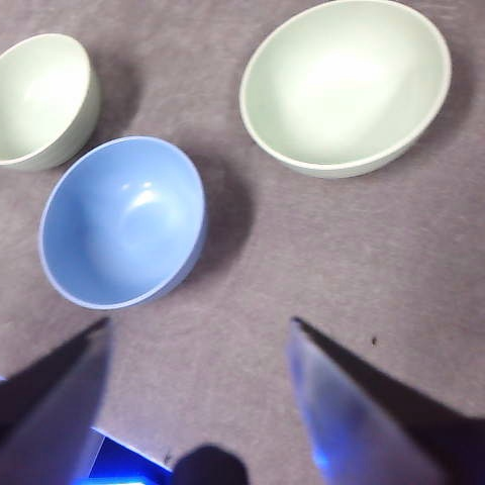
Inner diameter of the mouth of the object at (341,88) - 13.3cm
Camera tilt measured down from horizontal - 66 degrees
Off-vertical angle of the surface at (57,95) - 64 degrees
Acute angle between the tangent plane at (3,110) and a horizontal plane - 59 degrees
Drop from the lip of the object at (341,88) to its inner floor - 5.3cm
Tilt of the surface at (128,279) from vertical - 53 degrees
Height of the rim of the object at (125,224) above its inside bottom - 5.2cm
